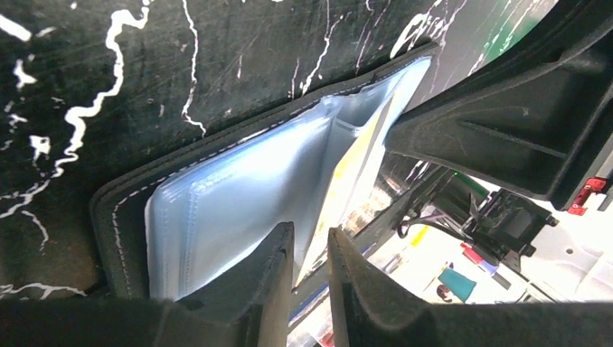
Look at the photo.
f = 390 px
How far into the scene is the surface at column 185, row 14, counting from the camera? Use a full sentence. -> The range from the camera to the surface at column 185, row 14 is 7 centimetres.
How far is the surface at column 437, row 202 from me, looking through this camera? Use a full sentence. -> Relative to the camera, the surface at column 437, row 202 sits at a depth of 52 centimetres.
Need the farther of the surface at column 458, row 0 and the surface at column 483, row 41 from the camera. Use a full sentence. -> Looking at the surface at column 458, row 0 and the surface at column 483, row 41, the one further back is the surface at column 483, row 41.
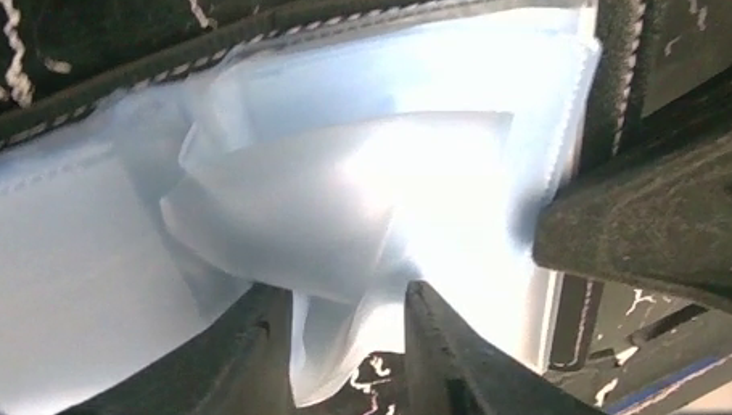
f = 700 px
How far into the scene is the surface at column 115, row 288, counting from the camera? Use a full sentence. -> The range from the camera to the surface at column 115, row 288 is 12 centimetres.
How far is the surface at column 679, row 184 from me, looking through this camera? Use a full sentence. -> Relative to the camera, the surface at column 679, row 184 sits at a depth of 11 centimetres.
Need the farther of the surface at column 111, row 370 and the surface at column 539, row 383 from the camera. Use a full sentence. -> Looking at the surface at column 111, row 370 and the surface at column 539, row 383, the one further back is the surface at column 111, row 370.
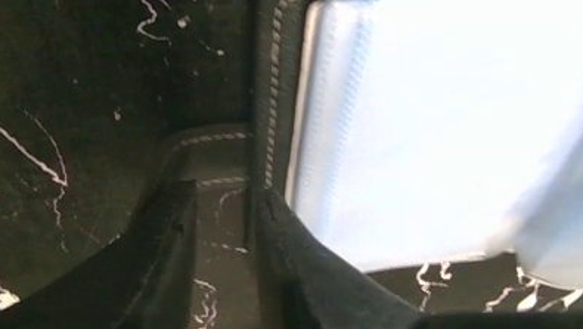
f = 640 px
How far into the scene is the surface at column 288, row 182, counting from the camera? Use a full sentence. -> The range from the camera to the surface at column 288, row 182 is 16 centimetres.
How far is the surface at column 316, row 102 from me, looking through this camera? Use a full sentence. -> Relative to the camera, the surface at column 316, row 102 sits at a depth of 14 centimetres.
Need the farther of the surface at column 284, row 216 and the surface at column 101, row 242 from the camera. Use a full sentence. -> Looking at the surface at column 284, row 216 and the surface at column 101, row 242, the one further back is the surface at column 101, row 242.
